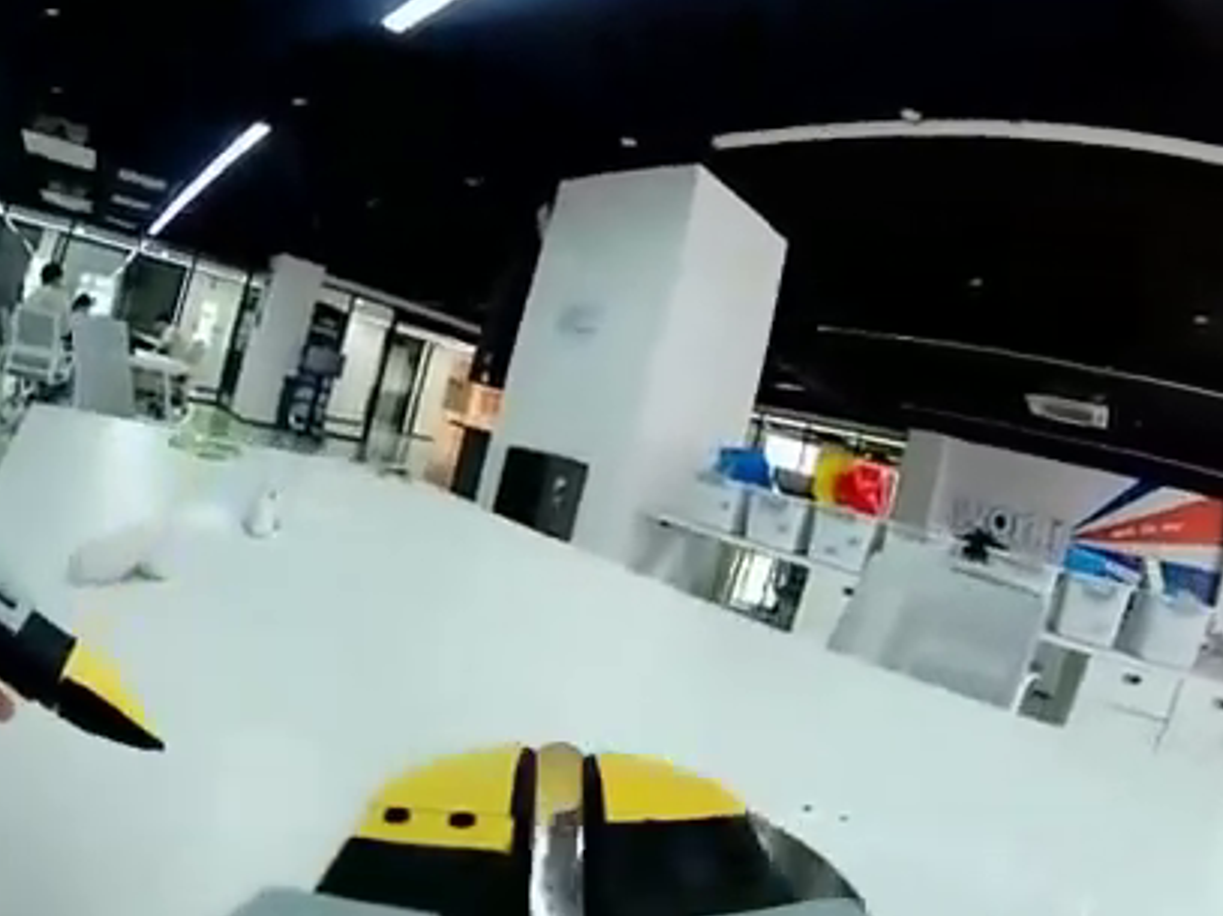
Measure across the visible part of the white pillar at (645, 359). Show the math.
Actual size: about 142.6 cm
Endpoints: (520, 325), (755, 389)
Size in pixels = sqrt((755 - 520)^2 + (389 - 325)^2) = 244 px
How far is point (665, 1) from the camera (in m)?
2.101
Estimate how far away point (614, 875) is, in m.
0.065
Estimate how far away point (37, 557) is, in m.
0.482
